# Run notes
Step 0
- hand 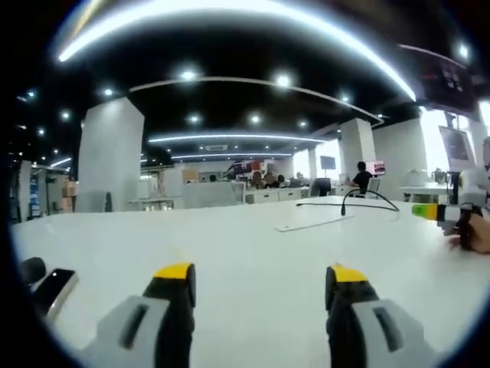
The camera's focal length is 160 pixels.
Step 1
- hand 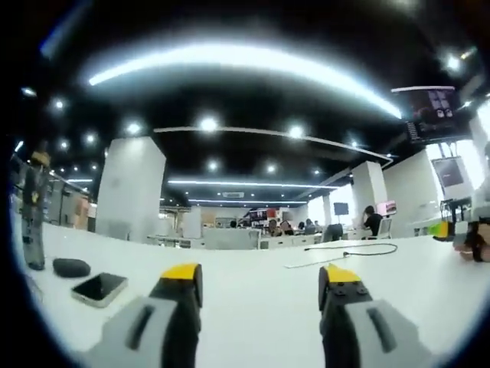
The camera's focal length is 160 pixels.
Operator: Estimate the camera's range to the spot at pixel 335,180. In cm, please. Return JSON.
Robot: {"answer_cm": 588.0}
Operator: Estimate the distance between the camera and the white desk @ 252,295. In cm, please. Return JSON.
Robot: {"answer_cm": 27.6}
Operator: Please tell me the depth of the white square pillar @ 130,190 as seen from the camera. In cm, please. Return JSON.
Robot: {"answer_cm": 209.6}
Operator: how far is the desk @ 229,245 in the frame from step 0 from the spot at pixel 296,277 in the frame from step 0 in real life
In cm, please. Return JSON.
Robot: {"answer_cm": 18.3}
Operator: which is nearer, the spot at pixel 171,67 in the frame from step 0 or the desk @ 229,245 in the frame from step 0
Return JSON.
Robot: {"answer": "desk @ 229,245 in the frame from step 0"}
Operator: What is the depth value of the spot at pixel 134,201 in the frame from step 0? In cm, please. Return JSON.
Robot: {"answer_cm": 193.9}
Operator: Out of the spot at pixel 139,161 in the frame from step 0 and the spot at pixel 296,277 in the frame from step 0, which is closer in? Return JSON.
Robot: {"answer": "spot at pixel 296,277 in the frame from step 0"}
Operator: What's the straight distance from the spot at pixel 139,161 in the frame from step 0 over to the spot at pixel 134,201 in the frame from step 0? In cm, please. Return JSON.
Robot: {"answer_cm": 117.1}
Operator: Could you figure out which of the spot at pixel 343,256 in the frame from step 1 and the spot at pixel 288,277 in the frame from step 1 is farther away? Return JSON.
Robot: {"answer": "spot at pixel 343,256 in the frame from step 1"}
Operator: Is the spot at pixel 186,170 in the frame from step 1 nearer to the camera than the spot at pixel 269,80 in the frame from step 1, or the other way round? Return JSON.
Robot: {"answer": "spot at pixel 269,80 in the frame from step 1"}
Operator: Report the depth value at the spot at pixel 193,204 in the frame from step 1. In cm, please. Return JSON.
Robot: {"answer_cm": 587.6}
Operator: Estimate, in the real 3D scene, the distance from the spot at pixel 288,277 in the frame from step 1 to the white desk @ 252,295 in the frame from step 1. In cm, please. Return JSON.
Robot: {"answer_cm": 16.0}
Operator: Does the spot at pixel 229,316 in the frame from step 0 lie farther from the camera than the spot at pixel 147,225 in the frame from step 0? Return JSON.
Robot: {"answer": false}
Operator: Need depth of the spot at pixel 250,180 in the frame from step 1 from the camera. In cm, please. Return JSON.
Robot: {"answer_cm": 580.6}
